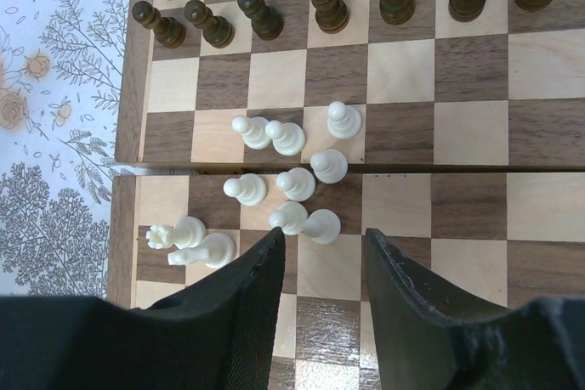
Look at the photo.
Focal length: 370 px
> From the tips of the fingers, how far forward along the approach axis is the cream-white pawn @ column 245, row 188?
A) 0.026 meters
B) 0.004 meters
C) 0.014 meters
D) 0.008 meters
A
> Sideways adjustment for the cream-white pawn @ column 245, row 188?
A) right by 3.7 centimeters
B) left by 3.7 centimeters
B
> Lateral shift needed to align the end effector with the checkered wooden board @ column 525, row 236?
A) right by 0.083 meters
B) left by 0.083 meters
A
